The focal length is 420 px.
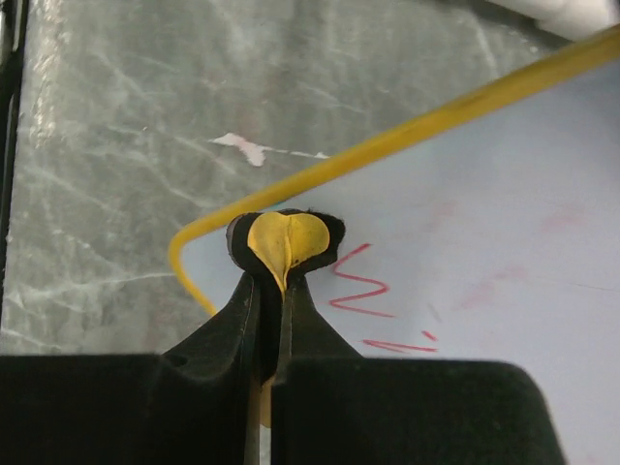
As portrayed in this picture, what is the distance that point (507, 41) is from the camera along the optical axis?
30.2 cm

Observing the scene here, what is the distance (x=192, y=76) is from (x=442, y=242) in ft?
0.586

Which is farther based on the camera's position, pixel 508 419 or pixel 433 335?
pixel 433 335

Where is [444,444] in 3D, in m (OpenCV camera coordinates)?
(0.009, 0.015, 0.030)

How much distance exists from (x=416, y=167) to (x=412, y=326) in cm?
7.0

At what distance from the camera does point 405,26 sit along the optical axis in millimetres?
279

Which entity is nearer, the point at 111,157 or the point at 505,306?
the point at 505,306

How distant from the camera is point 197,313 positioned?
0.830 ft

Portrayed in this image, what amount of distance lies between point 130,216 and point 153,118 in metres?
0.058

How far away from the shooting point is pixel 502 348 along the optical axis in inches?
6.12

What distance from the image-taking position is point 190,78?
9.50 inches

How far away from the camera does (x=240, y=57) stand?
0.816 feet

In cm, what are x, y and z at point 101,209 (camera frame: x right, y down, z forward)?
(-11.8, -1.3, 23.3)

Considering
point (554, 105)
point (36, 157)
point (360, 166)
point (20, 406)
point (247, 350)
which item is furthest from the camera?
point (36, 157)

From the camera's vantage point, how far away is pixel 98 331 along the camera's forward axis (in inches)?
9.32

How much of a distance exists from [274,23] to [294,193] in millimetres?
154

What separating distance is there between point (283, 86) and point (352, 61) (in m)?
0.049

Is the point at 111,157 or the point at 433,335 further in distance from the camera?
the point at 111,157

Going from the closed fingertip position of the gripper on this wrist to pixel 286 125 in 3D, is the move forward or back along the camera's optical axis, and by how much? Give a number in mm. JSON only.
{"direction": "forward", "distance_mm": 111}

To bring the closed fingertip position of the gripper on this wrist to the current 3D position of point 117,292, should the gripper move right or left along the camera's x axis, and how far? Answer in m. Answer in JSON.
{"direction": "left", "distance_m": 0.100}

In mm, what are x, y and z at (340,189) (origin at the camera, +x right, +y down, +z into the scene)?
(10, -14, 140)

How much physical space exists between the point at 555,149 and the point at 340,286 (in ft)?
0.289

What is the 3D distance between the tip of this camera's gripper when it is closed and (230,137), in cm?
13.2

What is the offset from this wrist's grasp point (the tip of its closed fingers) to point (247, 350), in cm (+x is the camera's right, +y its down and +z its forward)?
(0.0, 0.5, -6.8)

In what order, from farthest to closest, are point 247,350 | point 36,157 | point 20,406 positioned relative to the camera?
1. point 36,157
2. point 247,350
3. point 20,406

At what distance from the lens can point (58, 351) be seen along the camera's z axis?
0.232m

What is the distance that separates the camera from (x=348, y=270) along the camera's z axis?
161mm
